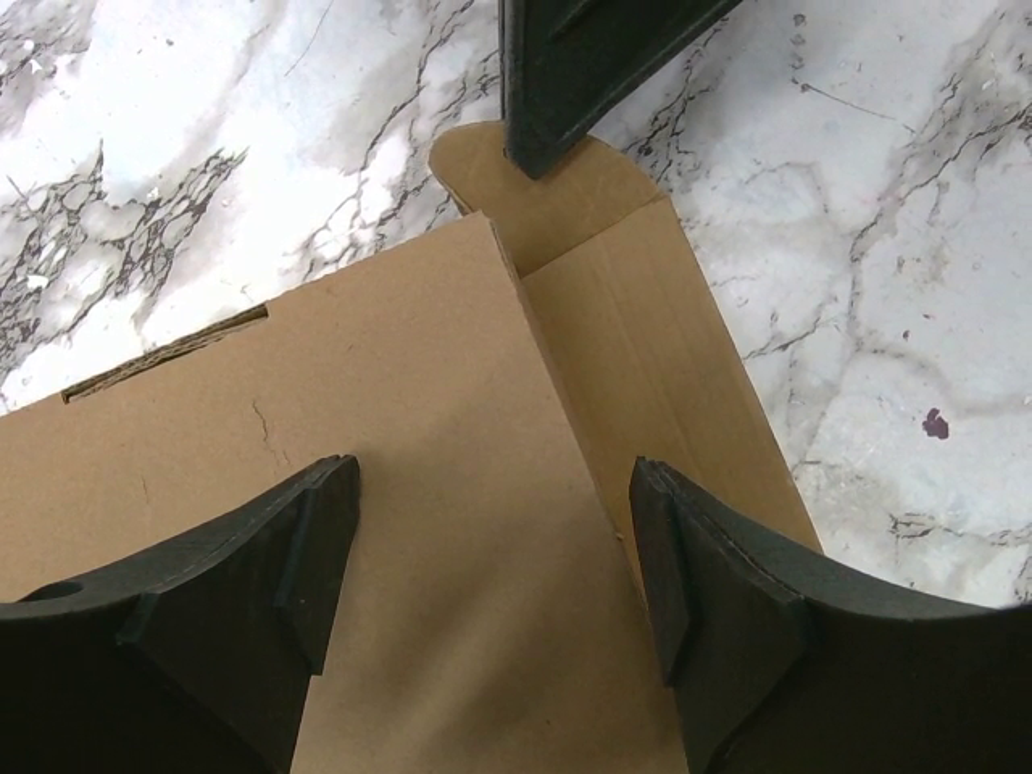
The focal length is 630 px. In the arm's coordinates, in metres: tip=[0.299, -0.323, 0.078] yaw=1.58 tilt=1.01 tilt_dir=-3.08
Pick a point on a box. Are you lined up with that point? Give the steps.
Box: at (492, 399)
Spot straight below the gripper: (492, 474)
Offset right in the image ≈ 0.000 m
Offset up in the image ≈ 0.018 m
Image right, in the arm's axes = (cos(yaw), sin(yaw)) = (cos(1.58), sin(1.58)) = (-0.009, 1.000)
Image up, in the arm's axes = (-sin(yaw), cos(yaw)) = (-1.000, -0.009)
Move = offset right × image right + offset up × image up = 0.000 × (-0.009, 1.000) + 0.018 × (-1.000, -0.009) = (-0.018, 0.000) m
Target = tip + move = (0.299, -0.323) + (-0.018, 0.000) = (0.281, -0.323) m
Distance to move = √((-0.018)² + 0.000²) = 0.018 m
Lined up (within 0.02 m)? 0.018 < 0.02, so yes
